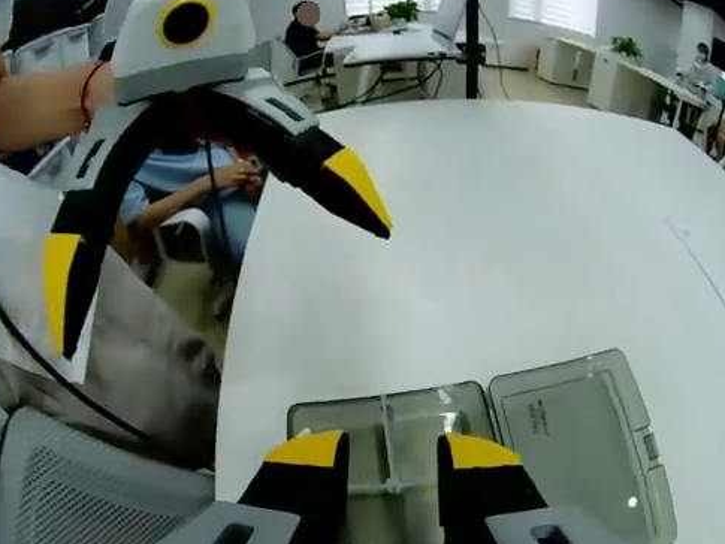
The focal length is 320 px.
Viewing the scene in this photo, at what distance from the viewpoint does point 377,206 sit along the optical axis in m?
0.148

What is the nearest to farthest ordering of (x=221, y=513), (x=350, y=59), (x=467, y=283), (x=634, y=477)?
(x=221, y=513)
(x=634, y=477)
(x=467, y=283)
(x=350, y=59)

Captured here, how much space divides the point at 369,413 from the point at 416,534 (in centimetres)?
8.8

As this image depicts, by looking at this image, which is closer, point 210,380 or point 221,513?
point 221,513

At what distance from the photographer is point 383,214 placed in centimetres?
14.9

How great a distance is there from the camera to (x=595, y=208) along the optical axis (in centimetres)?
32.3

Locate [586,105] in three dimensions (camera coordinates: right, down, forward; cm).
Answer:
(255.2, -204.9, 264.9)

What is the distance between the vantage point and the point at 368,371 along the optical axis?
0.230 meters

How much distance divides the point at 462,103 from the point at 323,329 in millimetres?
584

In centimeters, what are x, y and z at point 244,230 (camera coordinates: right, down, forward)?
(-30.6, -10.9, 77.5)

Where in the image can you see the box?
(349, 423)

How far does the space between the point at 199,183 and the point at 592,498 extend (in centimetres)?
100.8

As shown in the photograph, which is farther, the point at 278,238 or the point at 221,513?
the point at 278,238

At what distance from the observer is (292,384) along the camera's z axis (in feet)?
0.758

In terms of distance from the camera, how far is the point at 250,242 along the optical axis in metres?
0.356

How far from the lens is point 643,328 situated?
205 mm

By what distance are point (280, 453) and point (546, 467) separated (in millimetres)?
154

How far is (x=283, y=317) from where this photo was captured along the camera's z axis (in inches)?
10.89
